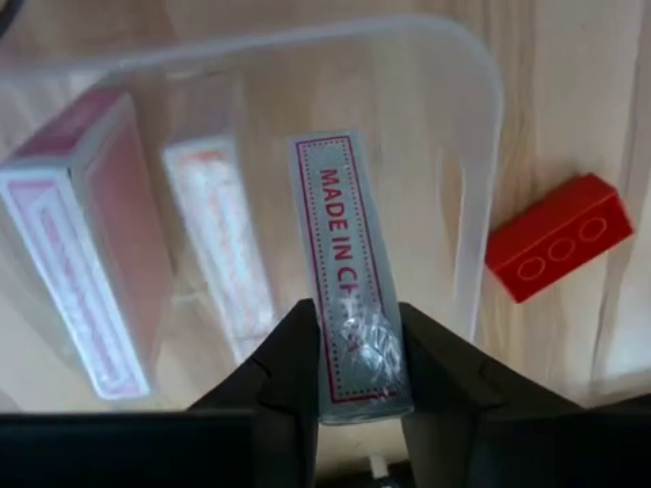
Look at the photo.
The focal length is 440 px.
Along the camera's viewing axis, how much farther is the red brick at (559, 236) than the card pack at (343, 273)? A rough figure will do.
12 cm
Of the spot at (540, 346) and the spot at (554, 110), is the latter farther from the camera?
no
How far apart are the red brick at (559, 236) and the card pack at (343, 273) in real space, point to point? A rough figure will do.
16 cm
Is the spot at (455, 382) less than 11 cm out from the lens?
yes
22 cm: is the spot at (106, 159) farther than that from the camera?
no
